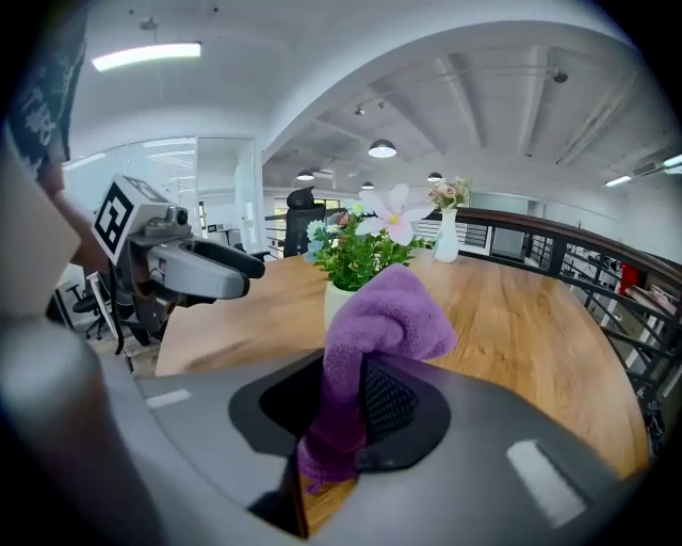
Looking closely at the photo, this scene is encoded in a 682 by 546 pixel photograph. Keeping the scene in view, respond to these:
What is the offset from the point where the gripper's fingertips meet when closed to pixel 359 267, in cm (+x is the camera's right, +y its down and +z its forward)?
(2.6, -5.7, 8.4)

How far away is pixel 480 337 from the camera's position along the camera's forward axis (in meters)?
0.197

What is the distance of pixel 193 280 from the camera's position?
0.097 metres

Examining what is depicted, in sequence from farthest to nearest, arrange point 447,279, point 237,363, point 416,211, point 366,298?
1. point 447,279
2. point 237,363
3. point 416,211
4. point 366,298

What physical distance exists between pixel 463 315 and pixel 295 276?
421mm

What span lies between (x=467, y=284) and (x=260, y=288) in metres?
0.550

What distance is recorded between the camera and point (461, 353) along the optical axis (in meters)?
0.176

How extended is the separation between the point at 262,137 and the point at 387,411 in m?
3.458

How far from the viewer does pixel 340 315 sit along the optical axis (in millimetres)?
102

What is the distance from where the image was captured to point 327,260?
0.671 feet

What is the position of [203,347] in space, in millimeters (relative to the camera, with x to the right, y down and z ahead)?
(-213, 117, 185)

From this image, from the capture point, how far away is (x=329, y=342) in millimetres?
95

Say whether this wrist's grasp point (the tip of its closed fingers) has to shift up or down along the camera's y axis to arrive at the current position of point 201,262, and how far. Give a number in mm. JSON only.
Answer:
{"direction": "up", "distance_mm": 59}

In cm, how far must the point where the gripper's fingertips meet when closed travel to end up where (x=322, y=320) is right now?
16.5

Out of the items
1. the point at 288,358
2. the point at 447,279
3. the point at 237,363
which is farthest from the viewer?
the point at 447,279

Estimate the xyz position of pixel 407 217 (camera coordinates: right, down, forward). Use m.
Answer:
(0.058, -0.048, 0.135)

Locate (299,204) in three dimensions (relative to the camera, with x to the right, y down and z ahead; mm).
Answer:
(-356, -543, 1243)

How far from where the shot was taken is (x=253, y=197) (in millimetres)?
2397

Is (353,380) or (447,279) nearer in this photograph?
(353,380)

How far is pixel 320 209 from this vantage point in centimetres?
112.8

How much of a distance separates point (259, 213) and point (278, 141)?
4.002ft

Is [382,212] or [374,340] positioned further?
[382,212]

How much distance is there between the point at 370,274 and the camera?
19.2 cm

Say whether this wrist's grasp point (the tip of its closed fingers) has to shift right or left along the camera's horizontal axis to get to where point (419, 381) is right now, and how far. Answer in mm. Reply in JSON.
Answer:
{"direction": "right", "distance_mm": 41}

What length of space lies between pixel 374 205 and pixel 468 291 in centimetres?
35.8

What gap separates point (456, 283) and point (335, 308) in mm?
367
